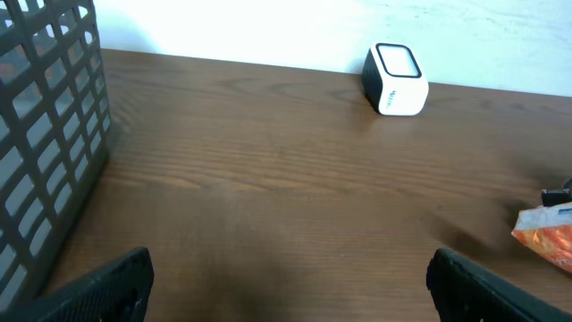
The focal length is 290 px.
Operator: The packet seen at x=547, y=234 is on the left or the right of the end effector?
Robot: right
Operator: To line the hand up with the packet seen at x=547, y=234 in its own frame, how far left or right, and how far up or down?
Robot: 0.23 meters to the right, 0.10 meters down
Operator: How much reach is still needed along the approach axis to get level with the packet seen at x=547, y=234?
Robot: about 0.13 meters
